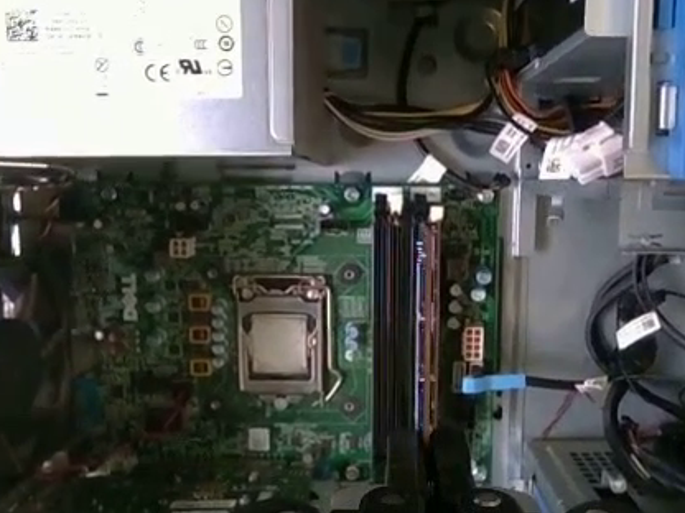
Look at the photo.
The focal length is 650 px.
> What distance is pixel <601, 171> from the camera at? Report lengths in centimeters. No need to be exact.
23cm
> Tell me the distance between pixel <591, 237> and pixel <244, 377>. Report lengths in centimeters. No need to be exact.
21cm
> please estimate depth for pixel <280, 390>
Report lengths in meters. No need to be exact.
0.36m
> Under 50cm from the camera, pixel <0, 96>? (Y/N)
Y
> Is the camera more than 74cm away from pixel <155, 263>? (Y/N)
N
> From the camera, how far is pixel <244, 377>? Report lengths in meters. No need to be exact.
0.36m
